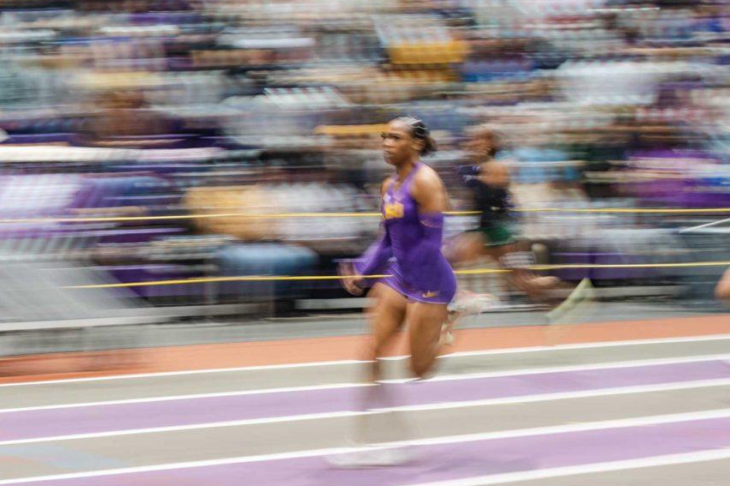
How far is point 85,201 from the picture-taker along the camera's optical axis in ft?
45.1

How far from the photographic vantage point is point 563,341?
42.5ft

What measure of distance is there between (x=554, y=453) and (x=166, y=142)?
780 cm

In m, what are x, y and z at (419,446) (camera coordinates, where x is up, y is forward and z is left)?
(-1.17, 8.44, -0.31)

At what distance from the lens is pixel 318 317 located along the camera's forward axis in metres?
14.6

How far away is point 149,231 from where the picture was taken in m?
14.0

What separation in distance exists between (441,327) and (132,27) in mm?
9637

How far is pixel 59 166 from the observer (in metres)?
13.9

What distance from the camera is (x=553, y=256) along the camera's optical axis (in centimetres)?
1574

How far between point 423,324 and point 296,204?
7161mm

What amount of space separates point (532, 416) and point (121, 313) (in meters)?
3.90

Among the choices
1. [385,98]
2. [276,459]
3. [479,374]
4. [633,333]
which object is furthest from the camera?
[385,98]

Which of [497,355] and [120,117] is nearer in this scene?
[497,355]

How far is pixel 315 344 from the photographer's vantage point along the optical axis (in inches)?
514

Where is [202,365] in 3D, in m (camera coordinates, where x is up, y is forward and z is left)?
(-1.00, 11.88, 1.32)

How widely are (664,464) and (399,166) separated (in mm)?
2148

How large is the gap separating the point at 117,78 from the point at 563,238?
5.10m

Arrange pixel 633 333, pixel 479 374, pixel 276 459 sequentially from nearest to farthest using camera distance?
pixel 276 459 → pixel 479 374 → pixel 633 333

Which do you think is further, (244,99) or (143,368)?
(244,99)

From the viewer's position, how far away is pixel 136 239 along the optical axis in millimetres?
14002

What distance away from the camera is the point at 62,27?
16.6 metres

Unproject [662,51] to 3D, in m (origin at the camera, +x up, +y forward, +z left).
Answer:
(2.44, 18.67, -3.78)

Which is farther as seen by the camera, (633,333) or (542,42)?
(542,42)
